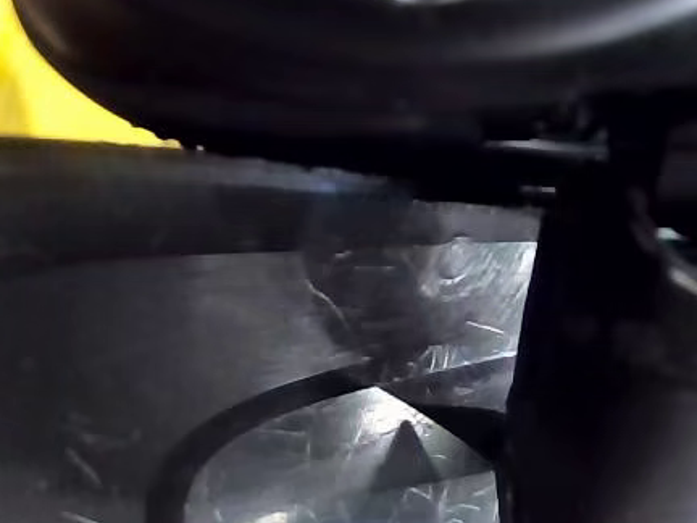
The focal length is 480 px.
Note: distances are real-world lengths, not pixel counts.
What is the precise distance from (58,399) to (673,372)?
0.079 metres

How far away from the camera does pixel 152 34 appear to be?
5.0cm

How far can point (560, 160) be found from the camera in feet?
0.200

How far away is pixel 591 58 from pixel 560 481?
53 millimetres

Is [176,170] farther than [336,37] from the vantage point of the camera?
Yes

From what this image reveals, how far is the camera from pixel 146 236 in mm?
69

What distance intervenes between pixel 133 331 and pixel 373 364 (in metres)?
0.037

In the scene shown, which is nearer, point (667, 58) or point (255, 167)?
point (667, 58)

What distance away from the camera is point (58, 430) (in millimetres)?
73

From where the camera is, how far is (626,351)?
5.0 cm

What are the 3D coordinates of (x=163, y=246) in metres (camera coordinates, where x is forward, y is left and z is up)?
(0.070, 0.025, 0.002)

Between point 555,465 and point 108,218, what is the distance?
6.9cm

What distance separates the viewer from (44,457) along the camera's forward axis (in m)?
0.074

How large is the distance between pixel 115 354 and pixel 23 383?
11 millimetres

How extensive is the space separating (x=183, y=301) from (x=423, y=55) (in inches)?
1.91

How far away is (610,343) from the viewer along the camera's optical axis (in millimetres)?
52

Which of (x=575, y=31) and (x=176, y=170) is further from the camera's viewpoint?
(x=176, y=170)

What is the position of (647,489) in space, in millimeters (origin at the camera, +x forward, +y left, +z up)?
(51, -35, -27)

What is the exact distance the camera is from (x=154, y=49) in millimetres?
52

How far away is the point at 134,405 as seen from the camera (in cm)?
7.6

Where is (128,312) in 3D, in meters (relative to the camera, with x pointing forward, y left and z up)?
(0.072, 0.031, -0.008)
